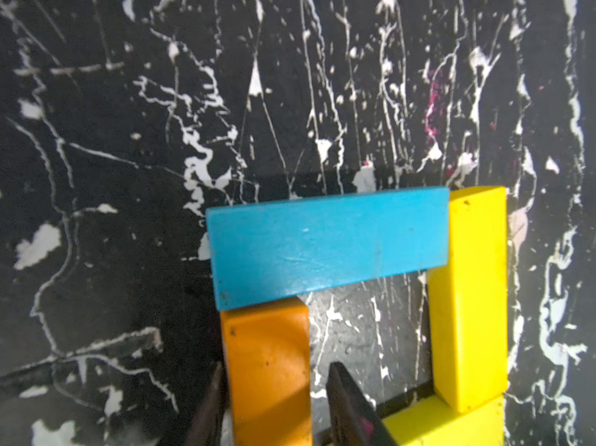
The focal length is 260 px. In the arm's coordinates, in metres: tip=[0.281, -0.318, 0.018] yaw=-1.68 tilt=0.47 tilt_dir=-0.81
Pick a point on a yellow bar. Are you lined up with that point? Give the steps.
Yellow bar: pixel (470, 292)
Spot straight below the gripper: (278, 377)
Error right in the picture: about 0.077 m
Error up in the picture: about 0.025 m
Picture right, in the arm's axes = (cos(yaw), sin(yaw)) = (cos(-1.68), sin(-1.68)) = (-0.109, -0.994)
Picture up, in the arm's axes = (-sin(yaw), cos(yaw)) = (0.994, -0.109)
Move = error right * picture right + error up * picture up = 0.077 * (-0.109, -0.994) + 0.025 * (0.994, -0.109) = (0.016, -0.079) m
New position = tip + move = (0.281, -0.318) + (0.016, -0.079) = (0.297, -0.397) m
Distance to move = sqrt(0.016^2 + (-0.079)^2) = 0.081 m
Lined up (within 0.02 m)? 0.081 >= 0.02, so no
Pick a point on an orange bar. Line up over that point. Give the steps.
Orange bar: pixel (267, 380)
Spot straight below the gripper: (278, 377)
Error right in the picture: about -0.008 m
Error up in the picture: about 0.009 m
Picture right, in the arm's axes = (cos(yaw), sin(yaw)) = (cos(-1.68), sin(-1.68)) = (-0.109, -0.994)
Picture up, in the arm's axes = (-sin(yaw), cos(yaw)) = (0.994, -0.109)
Move = error right * picture right + error up * picture up = -0.008 * (-0.109, -0.994) + 0.009 * (0.994, -0.109) = (0.010, 0.007) m
New position = tip + move = (0.281, -0.318) + (0.010, 0.007) = (0.291, -0.311) m
Distance to move = sqrt(0.010^2 + 0.007^2) = 0.012 m
Lined up already (within 0.02 m)? 0.012 < 0.02, so yes
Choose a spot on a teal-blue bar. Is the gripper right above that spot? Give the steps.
Teal-blue bar: pixel (327, 242)
Spot straight below the gripper: (278, 377)
Error right in the picture: about 0.014 m
Error up in the picture: about 0.047 m
Picture right, in the arm's axes = (cos(yaw), sin(yaw)) = (cos(-1.68), sin(-1.68)) = (-0.109, -0.994)
Picture up, in the arm's axes = (-sin(yaw), cos(yaw)) = (0.994, -0.109)
Move = error right * picture right + error up * picture up = 0.014 * (-0.109, -0.994) + 0.047 * (0.994, -0.109) = (0.045, -0.019) m
New position = tip + move = (0.281, -0.318) + (0.045, -0.019) = (0.326, -0.337) m
Distance to move = sqrt(0.045^2 + (-0.019)^2) = 0.049 m
Lined up (within 0.02 m)? 0.049 >= 0.02, so no
